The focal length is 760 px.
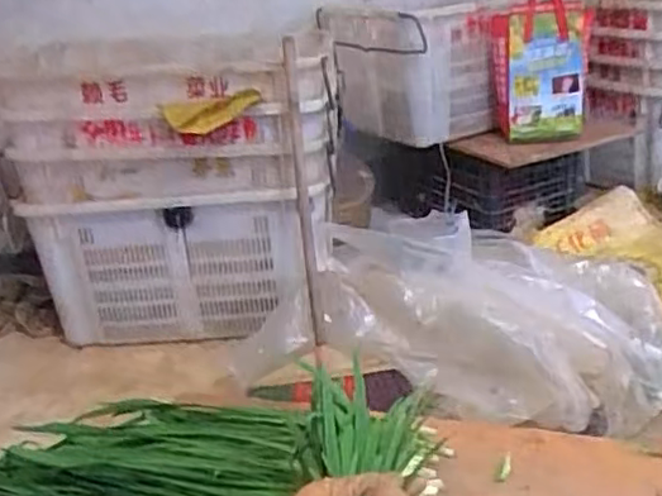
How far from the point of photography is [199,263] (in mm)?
1561

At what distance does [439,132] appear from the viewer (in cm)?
187.7

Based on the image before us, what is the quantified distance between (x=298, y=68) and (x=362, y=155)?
0.948m

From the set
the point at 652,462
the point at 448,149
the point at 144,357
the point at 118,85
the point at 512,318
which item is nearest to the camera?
the point at 652,462

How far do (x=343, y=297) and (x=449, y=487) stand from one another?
0.627 m

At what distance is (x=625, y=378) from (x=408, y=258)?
0.407 m

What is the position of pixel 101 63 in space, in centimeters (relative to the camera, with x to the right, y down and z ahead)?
(-45.6, -36.7, 153.6)

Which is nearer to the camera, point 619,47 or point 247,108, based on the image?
point 247,108

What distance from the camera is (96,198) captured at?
4.829ft

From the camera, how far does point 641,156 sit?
2170 mm

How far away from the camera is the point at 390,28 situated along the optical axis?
5.662ft

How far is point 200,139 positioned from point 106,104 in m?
0.175

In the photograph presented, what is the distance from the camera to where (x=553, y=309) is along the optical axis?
47.56 inches

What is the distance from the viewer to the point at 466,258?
1313 mm

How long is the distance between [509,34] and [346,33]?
0.388 m

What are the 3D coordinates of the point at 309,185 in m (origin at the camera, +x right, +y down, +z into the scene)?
(-0.042, -0.122, 1.486)

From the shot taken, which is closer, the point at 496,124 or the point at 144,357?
the point at 144,357

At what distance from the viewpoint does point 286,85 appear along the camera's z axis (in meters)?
1.359

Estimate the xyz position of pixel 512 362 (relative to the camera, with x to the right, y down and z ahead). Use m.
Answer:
(0.291, 0.184, 1.217)

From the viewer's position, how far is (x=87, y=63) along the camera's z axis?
154.0 centimetres

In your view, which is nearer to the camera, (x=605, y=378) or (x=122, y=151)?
(x=605, y=378)

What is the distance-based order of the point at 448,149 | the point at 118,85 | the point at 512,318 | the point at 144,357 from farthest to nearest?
the point at 448,149 → the point at 144,357 → the point at 118,85 → the point at 512,318

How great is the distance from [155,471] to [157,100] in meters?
0.888
